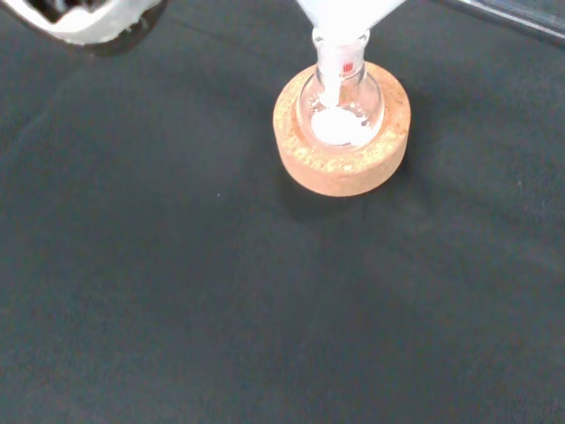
Input: Is the surface at 384,176 less than 20 centimeters from the camera? (yes/no)
Output: no
Input: Compute the norm of the vector from the surface at 365,291 to the round-bottom flask at 341,108. Use cm.
Output: 10.1 centimeters
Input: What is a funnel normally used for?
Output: It is used to guide liquid or powder into a container with a narrow opening.
Input: How far does the camera sit from the round-bottom flask at 341,108? Use cm.
Output: 29.1 centimeters
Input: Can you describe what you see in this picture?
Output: A small glass flask with a white funnel in its neck sits in a cork ring on a dark surface, with part of a white object at the top left and a clear rod-like item at the top right.
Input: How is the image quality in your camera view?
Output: Slightly soft, with overexposed white areas.
Input: What depth would a depth sensor at the camera report for the surface at 79,412? Use cm.
Output: 28.2 centimeters
